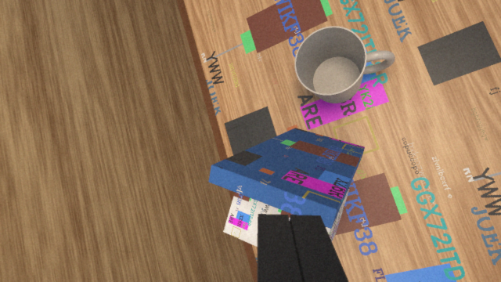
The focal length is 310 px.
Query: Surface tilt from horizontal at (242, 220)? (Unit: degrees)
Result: 0
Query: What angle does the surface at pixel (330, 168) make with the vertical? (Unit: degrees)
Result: 14
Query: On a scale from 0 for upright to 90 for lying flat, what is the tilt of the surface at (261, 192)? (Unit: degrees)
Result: 76
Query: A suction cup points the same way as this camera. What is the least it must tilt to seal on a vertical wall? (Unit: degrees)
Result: 69
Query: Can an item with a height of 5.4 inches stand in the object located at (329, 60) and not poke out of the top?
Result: no
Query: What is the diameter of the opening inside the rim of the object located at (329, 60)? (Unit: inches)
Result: 3.0
